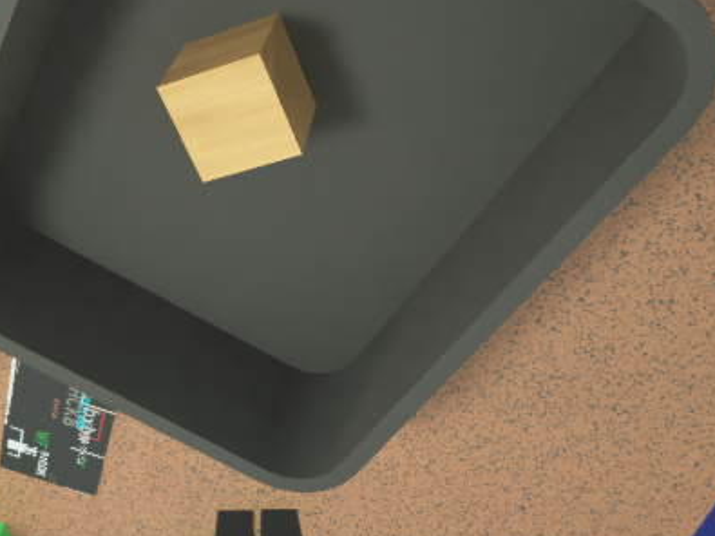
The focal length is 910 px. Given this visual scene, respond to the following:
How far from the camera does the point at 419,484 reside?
44.7cm

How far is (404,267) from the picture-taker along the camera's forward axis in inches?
14.58

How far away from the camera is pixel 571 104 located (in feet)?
1.063

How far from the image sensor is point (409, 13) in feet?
1.017

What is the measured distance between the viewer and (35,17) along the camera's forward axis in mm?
286

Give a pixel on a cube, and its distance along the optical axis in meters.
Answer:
(239, 98), 0.293 meters

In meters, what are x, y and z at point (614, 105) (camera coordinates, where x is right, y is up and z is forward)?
(0.079, 0.050, 0.292)

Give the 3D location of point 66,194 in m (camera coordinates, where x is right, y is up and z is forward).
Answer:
(-0.119, 0.030, 0.365)

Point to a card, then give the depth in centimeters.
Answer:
(55, 431), 45.2 centimeters

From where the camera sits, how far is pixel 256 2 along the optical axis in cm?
31.2

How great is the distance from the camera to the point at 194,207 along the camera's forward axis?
363 millimetres

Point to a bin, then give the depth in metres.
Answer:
(399, 169), 0.345 metres

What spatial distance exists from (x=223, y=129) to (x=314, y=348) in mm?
131

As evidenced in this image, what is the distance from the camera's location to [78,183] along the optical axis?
361 millimetres
